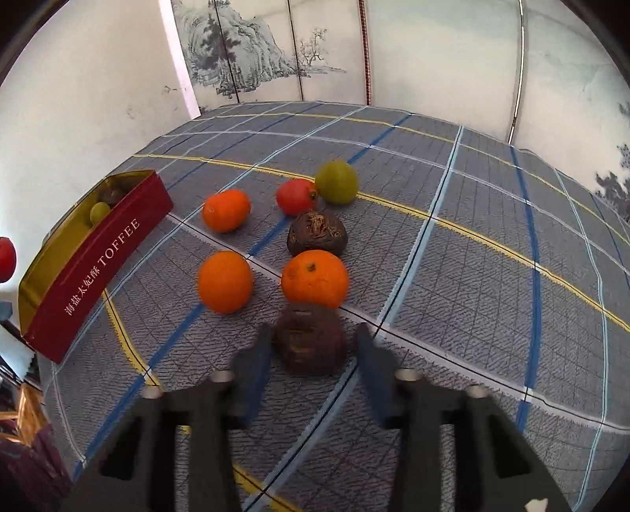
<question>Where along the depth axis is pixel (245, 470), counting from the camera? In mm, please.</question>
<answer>Roughly 85 mm.</answer>
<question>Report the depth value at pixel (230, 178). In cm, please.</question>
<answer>The depth is 26.4 cm.</answer>
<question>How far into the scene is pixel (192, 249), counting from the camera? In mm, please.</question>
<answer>About 190 mm from the camera.</answer>
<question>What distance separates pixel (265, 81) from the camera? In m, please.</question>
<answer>1.023 m, roughly.</answer>
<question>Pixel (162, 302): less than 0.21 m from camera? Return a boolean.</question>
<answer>True</answer>
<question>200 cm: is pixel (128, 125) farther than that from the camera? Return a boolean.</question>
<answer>False</answer>
